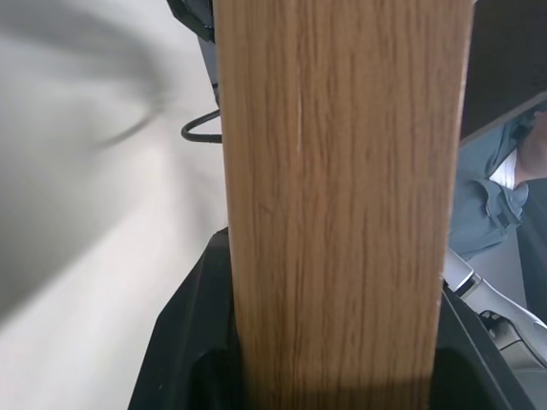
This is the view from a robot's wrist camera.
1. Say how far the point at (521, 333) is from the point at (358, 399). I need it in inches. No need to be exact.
Approx. 14 in.
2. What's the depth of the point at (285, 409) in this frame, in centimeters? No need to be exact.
Approx. 6 cm.
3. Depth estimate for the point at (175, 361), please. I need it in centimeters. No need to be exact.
Approx. 5 cm.
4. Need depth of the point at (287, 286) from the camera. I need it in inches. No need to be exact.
Approx. 2 in.
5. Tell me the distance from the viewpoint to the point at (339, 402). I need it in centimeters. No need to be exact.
Approx. 6 cm.
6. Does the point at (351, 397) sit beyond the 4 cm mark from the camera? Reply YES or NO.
YES.
